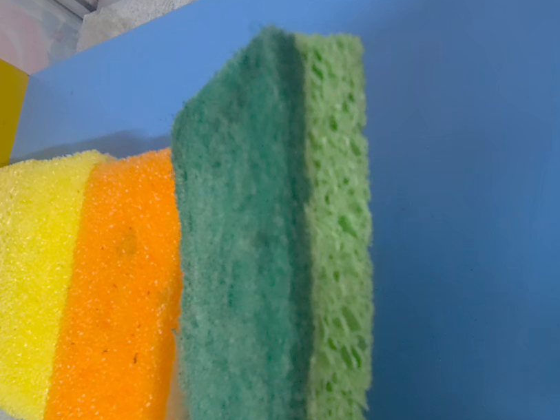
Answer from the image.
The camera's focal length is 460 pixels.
Estimate the distance that separates the dark green sponge at column 264, row 265 and the point at column 32, row 345. In inches, please. Round it. Format: JSON
=> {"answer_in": 7}
For this image, is the dark green sponge at column 264, row 265 less than 4.8 in away from the camera? Format: JSON
=> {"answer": true}
Say which is nearer to the lens: the point at column 319, row 372 or the point at column 135, row 348. Format: JSON
=> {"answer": "point at column 319, row 372"}
When you look at this picture and think about how far things are from the camera, which would you say is nearer, the point at column 438, row 57 or the point at column 491, row 378? Format: JSON
=> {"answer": "point at column 491, row 378"}
Compare the depth of the point at column 490, row 337 and the point at column 34, row 402. Which is farther? Format: JSON
=> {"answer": "point at column 34, row 402"}
